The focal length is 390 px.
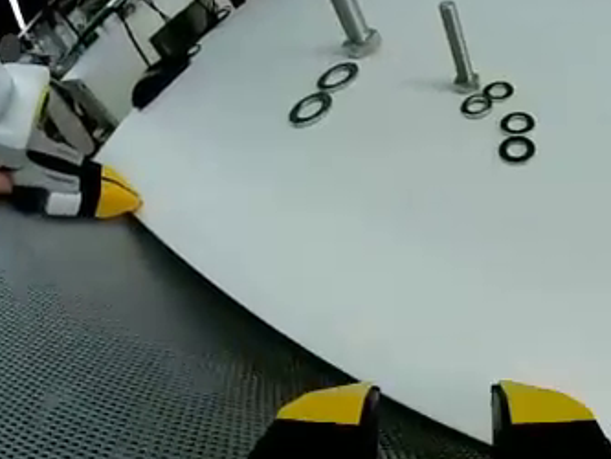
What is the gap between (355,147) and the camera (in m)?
0.233

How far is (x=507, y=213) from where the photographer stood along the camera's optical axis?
158mm

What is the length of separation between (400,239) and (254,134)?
17.0cm

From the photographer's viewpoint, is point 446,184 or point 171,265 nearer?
point 446,184

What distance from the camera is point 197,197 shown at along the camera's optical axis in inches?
11.57

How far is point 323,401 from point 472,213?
0.114 m

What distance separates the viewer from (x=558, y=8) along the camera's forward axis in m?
0.223

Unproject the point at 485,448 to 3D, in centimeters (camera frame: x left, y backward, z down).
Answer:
(-5.9, -11.2, 8.1)

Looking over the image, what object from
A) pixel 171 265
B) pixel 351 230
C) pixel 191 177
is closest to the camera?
pixel 351 230

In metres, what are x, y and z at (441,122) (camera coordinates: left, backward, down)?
(-0.078, -0.210, -0.064)

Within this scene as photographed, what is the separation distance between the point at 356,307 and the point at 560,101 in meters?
0.160

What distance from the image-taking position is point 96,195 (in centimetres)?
31.5

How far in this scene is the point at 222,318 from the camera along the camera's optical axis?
8.84 inches

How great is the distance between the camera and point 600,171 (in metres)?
0.142

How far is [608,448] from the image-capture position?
0.057 meters

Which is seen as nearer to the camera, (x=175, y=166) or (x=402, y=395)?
(x=402, y=395)

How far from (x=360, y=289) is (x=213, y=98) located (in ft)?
0.985

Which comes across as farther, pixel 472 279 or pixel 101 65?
pixel 101 65

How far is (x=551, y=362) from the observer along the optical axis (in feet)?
0.378

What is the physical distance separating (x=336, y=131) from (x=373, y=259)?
0.107 meters

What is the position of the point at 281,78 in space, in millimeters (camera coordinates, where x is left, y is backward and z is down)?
(28, -342, -138)

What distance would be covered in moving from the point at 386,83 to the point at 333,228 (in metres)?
0.123

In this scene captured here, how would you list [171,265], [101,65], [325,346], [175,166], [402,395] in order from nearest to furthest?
1. [402,395]
2. [325,346]
3. [171,265]
4. [175,166]
5. [101,65]
